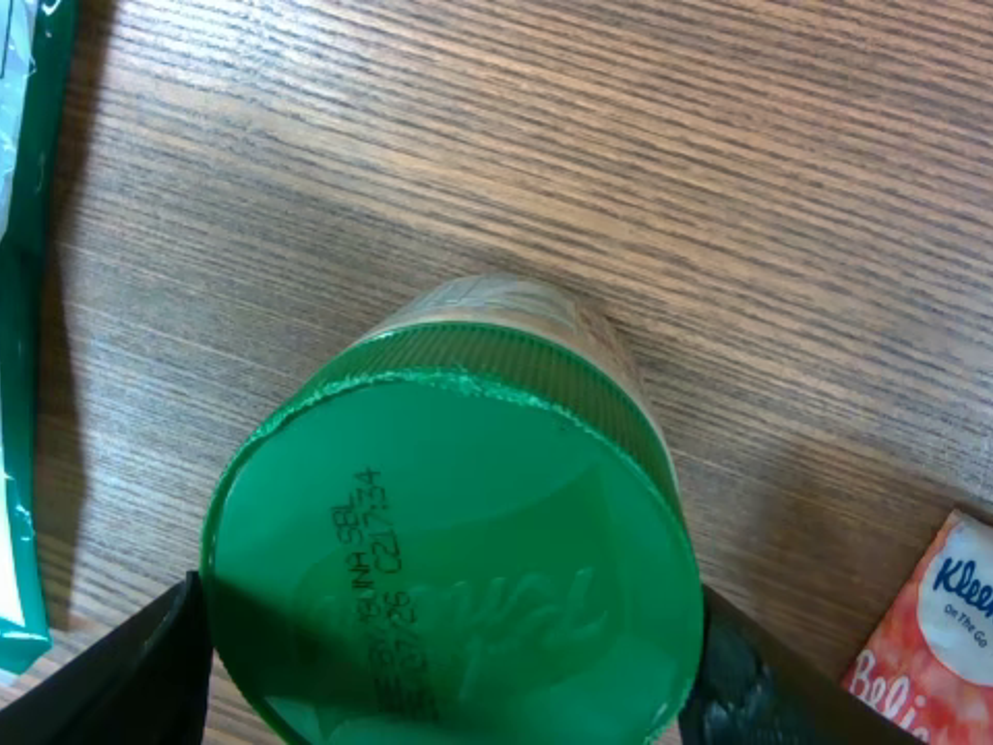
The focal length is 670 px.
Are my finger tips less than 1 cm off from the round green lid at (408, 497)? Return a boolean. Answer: false
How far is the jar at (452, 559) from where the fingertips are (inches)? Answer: It measures 0.7 in.
